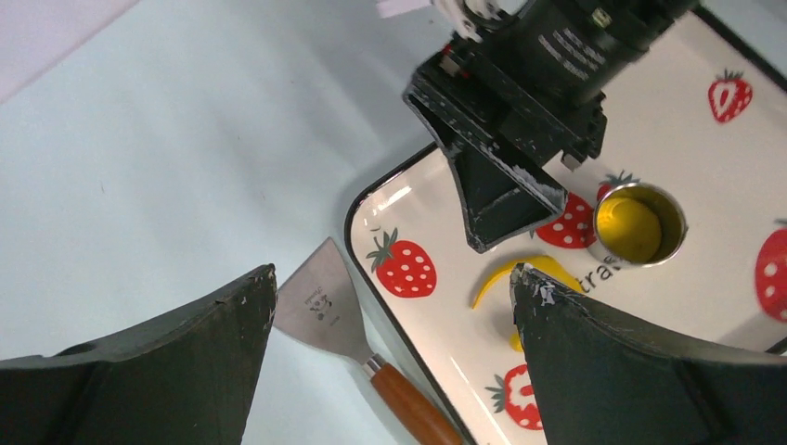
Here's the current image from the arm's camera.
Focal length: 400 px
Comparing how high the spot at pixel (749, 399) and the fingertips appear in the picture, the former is lower.
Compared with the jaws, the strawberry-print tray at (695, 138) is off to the right.
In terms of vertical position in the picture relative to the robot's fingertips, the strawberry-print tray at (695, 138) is further up.
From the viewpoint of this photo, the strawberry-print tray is 315 mm away.
